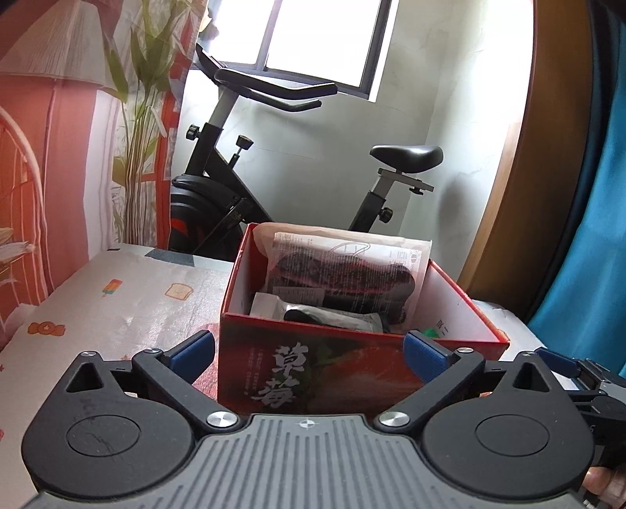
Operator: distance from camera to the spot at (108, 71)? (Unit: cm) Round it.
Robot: ~31 cm
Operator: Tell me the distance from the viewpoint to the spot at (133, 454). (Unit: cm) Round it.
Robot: ~4 cm
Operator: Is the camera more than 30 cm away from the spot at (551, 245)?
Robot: yes
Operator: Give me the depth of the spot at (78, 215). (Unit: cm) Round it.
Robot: ~37 cm
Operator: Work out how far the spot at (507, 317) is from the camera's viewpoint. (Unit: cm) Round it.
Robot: ~61 cm
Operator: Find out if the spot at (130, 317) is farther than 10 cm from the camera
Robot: yes
